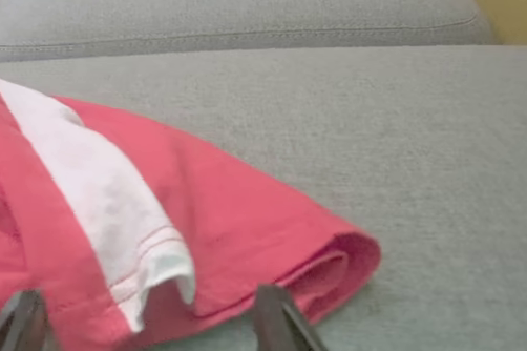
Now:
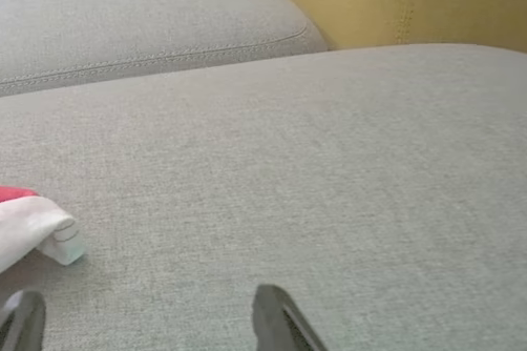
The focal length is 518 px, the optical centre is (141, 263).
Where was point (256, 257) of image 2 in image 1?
[491, 280]
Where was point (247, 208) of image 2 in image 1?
[470, 218]
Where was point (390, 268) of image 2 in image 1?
out of view
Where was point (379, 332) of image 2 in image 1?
out of view
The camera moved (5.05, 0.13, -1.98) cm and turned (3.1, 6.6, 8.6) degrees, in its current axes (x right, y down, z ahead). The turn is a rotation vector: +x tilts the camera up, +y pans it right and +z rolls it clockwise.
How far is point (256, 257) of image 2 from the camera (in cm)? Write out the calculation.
Match in image 1: (491, 280)
Lens distortion: small
Without the rotation = (491, 280) rotated by (-3.1, -6.6, -8.6) degrees = (411, 261)
Parallax in x = 411 - 256 = 155 px
Pixels from centre = 411 - 141 = 270 px
Depth = (focal length * move right - pixels from centre * move ahead) / parallax = (518 * 5.05 - 270 * (-1.98)) / 155 = (2615.9 - (-534.6)) / 155 = 3150.5 / 155 = 20.3 cm
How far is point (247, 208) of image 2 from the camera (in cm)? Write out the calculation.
Match in image 1: (470, 218)
Lens distortion: small
Without the rotation = (470, 218) rotated by (-3.1, -6.6, -8.6) degrees = (383, 207)
Parallax in x = 383 - 247 = 136 px
Pixels from centre = 383 - 141 = 242 px
Depth = (focal length * move right - pixels from centre * move ahead) / parallax = (518 * 5.05 - 242 * (-1.98)) / 136 = (2615.9 - (-479.16)) / 136 = 3095.06 / 136 = 22.8 cm
